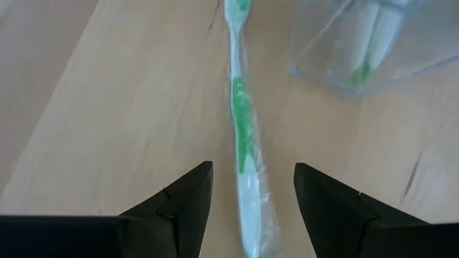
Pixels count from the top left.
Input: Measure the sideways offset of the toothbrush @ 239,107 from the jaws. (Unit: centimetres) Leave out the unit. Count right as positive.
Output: -0.5
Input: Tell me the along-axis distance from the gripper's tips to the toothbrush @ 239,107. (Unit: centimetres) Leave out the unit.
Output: 5.2
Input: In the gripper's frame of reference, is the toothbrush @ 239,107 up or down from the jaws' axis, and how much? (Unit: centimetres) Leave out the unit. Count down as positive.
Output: -1.8
